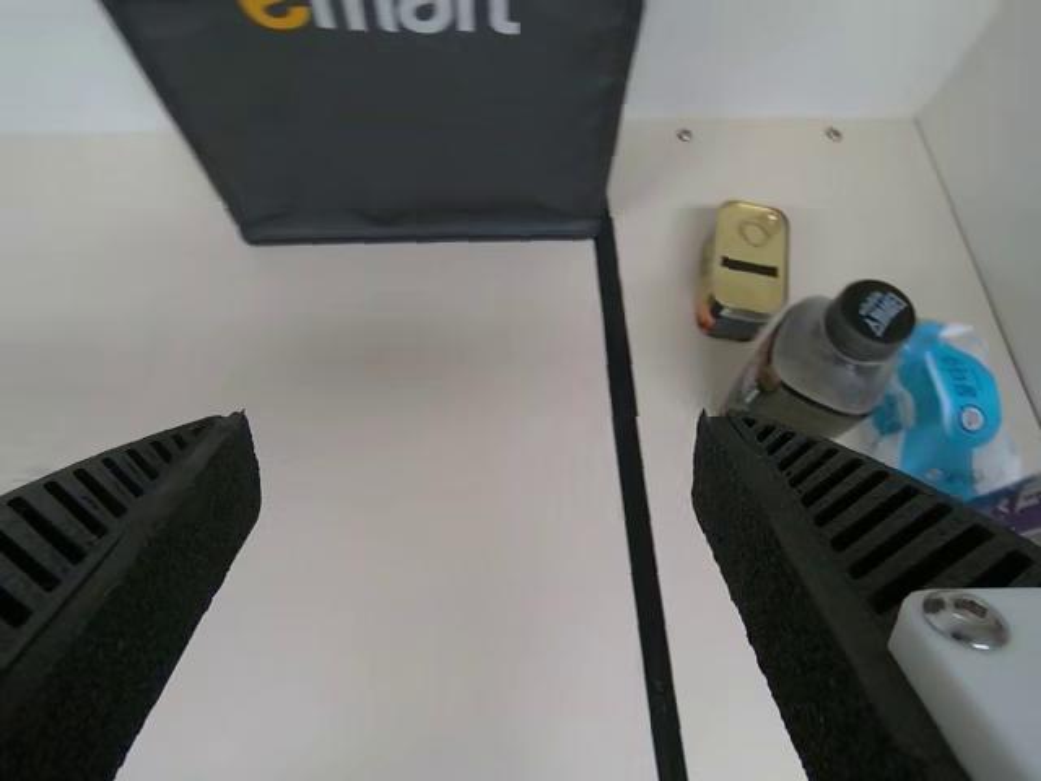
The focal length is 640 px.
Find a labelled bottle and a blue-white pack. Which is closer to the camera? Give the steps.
Labelled bottle: pixel (818, 375), depth ≈ 34.1 cm
Blue-white pack: pixel (934, 427), depth ≈ 41.0 cm
Comparison: 34.1 < 41.0
Closer to the camera: labelled bottle
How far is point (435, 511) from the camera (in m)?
0.436
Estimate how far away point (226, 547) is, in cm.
10.2
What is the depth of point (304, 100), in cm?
40.0
